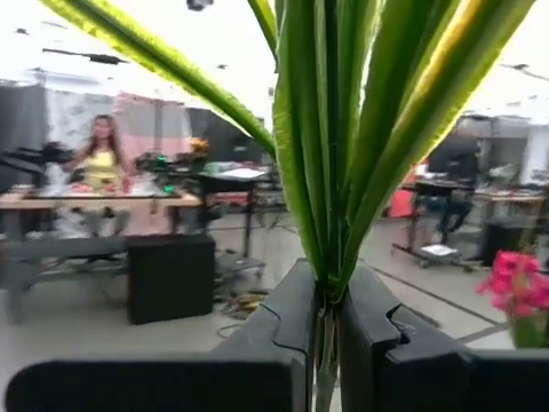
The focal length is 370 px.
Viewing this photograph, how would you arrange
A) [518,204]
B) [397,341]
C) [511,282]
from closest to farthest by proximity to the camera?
[397,341] < [511,282] < [518,204]

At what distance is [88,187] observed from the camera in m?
3.017

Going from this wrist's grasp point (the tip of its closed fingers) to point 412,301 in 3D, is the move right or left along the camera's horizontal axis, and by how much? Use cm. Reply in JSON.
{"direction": "right", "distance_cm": 121.4}

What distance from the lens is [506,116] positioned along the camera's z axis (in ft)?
13.749

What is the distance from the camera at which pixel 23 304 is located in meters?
2.845

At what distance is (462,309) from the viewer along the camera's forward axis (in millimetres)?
3117

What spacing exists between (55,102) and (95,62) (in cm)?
53.5

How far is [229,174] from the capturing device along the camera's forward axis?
3444 mm

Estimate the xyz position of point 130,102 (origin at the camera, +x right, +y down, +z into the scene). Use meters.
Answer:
(-1.294, -0.935, 3.381)

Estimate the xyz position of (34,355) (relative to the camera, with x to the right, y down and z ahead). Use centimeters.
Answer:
(-144.4, 90.0, 224.6)

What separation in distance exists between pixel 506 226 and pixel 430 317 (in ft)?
5.992

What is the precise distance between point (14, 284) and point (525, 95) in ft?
17.068

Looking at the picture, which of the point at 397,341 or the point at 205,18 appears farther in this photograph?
the point at 205,18

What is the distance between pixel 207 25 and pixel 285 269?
260.5 centimetres

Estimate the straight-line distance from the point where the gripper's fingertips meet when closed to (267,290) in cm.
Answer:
332.6

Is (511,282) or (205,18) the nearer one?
(511,282)

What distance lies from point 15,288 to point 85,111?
1.778 m

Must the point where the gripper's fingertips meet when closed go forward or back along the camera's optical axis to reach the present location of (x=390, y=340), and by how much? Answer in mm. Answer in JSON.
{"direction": "back", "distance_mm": 49}

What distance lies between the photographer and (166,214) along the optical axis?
9.860ft

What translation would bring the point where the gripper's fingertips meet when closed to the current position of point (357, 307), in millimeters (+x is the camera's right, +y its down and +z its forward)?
(3, 0, -36)

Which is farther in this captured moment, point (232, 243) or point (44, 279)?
point (232, 243)

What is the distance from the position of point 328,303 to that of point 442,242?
4.854 metres

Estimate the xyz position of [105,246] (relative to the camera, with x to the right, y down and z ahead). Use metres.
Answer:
(-1.262, 0.304, 2.800)

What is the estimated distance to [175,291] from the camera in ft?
8.939

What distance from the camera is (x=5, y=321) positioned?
2615 millimetres

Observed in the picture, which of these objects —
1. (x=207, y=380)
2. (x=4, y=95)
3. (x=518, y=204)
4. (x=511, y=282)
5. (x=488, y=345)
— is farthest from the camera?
(x=518, y=204)

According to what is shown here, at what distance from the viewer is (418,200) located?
4.351m
